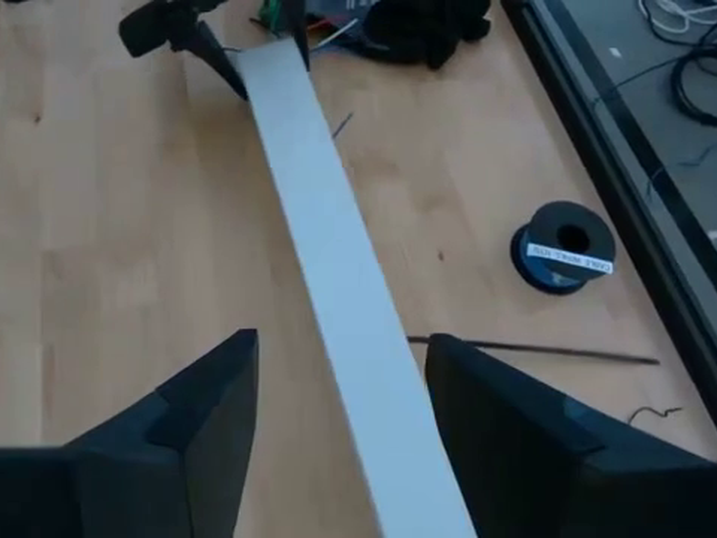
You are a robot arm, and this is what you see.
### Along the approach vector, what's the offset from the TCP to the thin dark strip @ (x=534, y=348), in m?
0.247 meters

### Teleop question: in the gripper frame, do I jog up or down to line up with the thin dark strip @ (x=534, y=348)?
down

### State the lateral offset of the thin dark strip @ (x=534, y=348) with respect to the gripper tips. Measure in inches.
6.8 inches right

